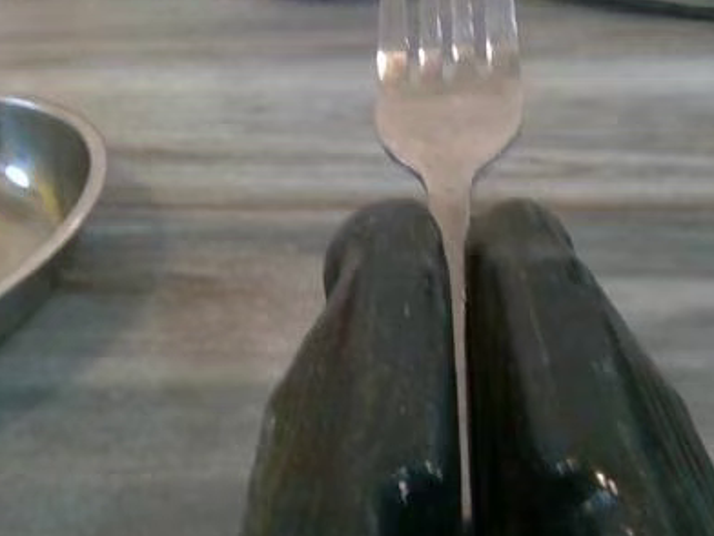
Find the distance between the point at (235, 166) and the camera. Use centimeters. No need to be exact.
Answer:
29
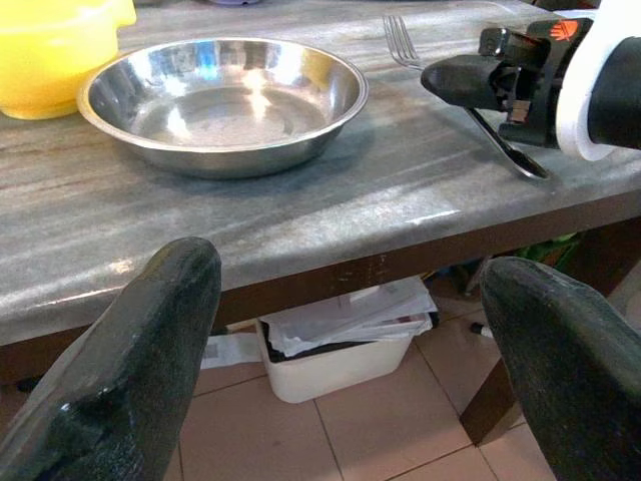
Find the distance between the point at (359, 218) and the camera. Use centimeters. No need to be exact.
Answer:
20
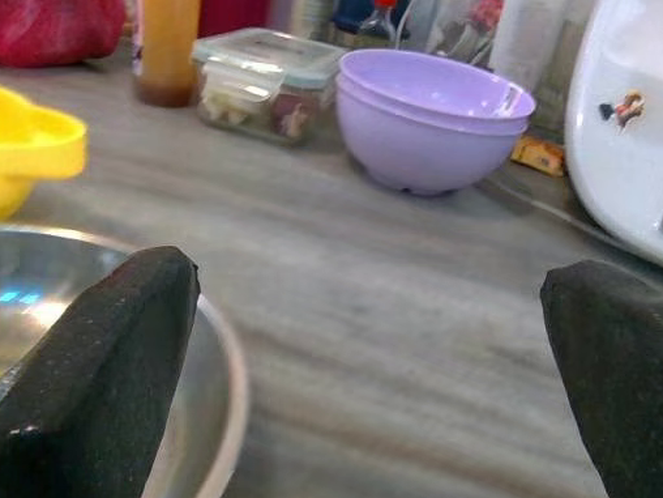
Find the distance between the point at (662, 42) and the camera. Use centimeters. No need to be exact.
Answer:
36
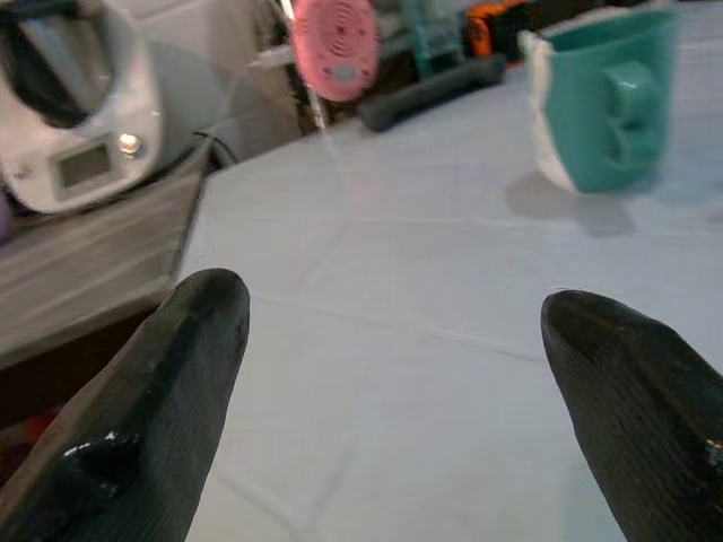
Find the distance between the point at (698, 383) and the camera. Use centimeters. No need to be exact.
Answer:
6
